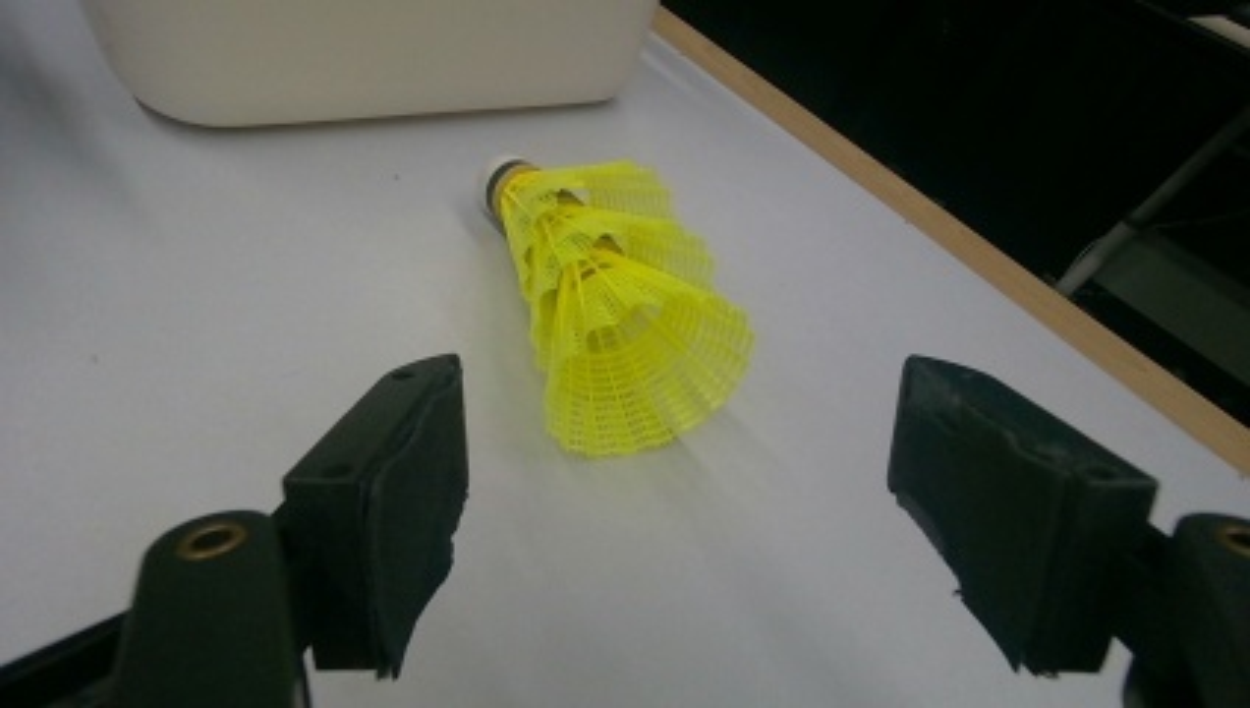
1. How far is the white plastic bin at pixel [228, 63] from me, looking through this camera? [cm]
I'd estimate 23.4 centimeters.
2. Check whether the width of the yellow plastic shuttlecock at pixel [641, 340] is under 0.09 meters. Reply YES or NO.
YES.
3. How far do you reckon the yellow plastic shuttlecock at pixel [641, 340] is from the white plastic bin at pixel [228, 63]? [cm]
Roughly 18.3 centimeters.
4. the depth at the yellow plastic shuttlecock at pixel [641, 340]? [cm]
Roughly 21.5 centimeters from the viewpoint.
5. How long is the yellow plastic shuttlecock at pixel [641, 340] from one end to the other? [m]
0.096 meters or so.
